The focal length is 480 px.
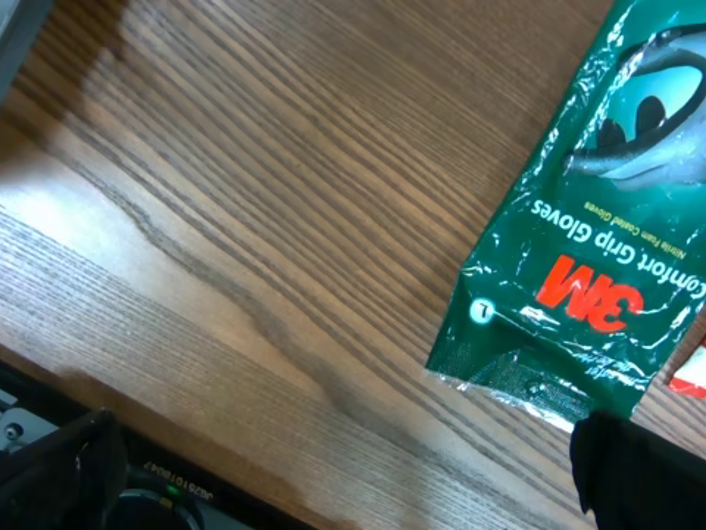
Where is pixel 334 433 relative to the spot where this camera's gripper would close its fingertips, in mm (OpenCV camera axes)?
(-11, 72, 206)

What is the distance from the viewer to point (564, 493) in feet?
1.053

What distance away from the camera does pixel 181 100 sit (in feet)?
0.795

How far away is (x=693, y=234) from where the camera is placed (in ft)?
0.826

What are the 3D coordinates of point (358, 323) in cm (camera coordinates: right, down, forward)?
(0.3, 3.4, 28.0)

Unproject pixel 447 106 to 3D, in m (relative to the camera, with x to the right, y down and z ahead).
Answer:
(0.049, -0.081, 0.246)

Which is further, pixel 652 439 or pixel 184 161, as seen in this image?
pixel 184 161

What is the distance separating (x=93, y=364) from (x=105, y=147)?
12.8 centimetres

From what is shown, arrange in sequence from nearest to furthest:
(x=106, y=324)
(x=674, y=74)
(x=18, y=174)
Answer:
(x=674, y=74), (x=18, y=174), (x=106, y=324)

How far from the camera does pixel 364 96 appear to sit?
0.798 feet

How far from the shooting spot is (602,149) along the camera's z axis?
0.240m

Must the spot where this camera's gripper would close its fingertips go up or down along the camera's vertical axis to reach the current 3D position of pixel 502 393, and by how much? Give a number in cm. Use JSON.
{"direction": "down", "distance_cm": 3.9}

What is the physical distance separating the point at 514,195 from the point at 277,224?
0.419ft

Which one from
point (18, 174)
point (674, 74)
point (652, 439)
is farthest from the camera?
point (18, 174)

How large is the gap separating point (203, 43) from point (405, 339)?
0.629 feet

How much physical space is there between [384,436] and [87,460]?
0.242m

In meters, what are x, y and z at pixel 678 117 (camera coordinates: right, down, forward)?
(0.161, -0.073, 0.234)

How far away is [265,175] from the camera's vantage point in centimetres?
25.4

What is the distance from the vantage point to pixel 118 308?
0.274 metres

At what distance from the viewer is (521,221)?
0.252 meters

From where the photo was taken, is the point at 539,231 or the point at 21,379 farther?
the point at 21,379

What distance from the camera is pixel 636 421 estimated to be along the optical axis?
1.003ft

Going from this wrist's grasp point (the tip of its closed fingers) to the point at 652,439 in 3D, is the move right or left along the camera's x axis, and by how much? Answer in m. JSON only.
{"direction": "right", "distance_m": 0.050}

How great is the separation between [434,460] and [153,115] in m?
0.264

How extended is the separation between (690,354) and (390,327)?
187 millimetres

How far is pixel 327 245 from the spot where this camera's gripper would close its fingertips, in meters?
0.177

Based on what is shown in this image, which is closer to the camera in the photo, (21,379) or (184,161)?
(184,161)
